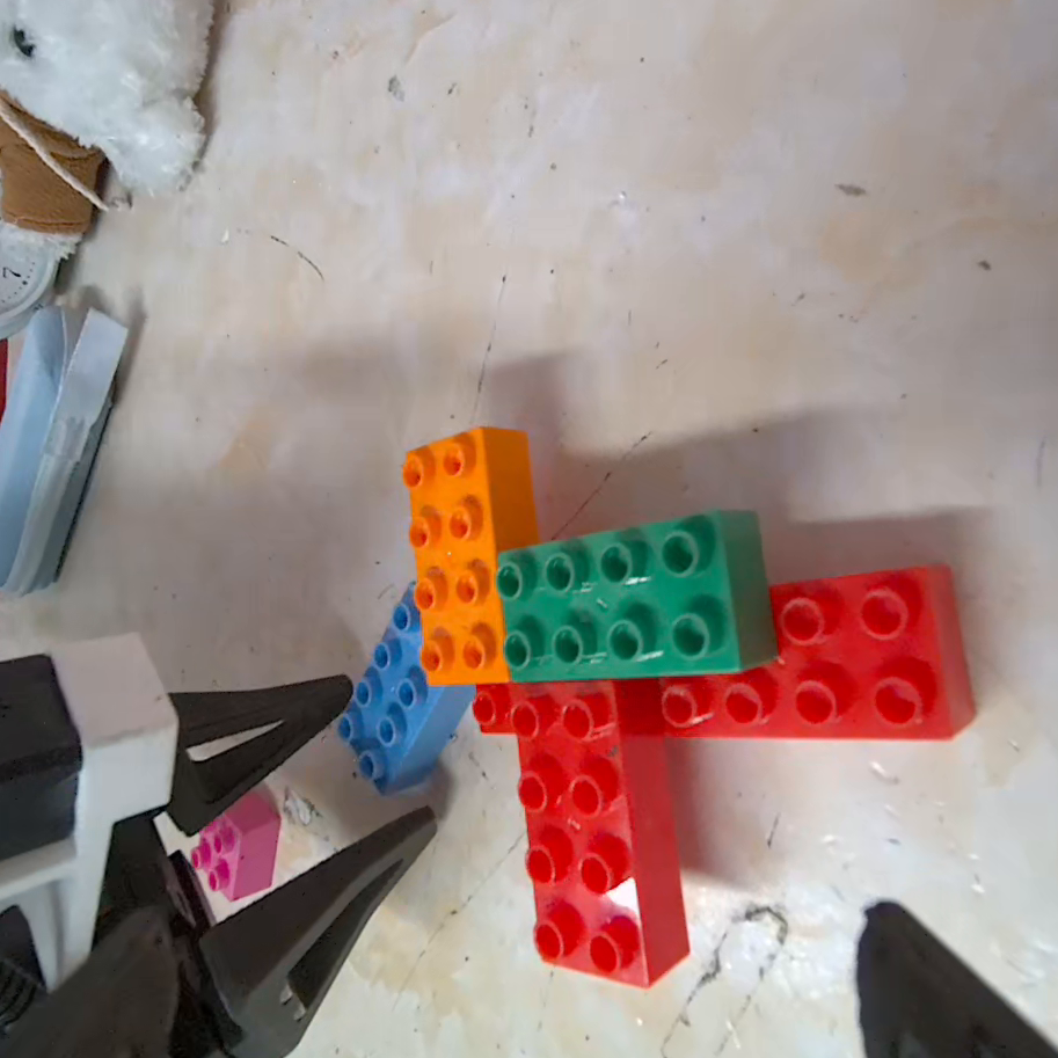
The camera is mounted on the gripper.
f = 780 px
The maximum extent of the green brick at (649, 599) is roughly 6 cm.
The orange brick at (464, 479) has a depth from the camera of 21 cm.
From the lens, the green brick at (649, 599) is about 17 cm away.
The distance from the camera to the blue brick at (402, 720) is 25 cm.
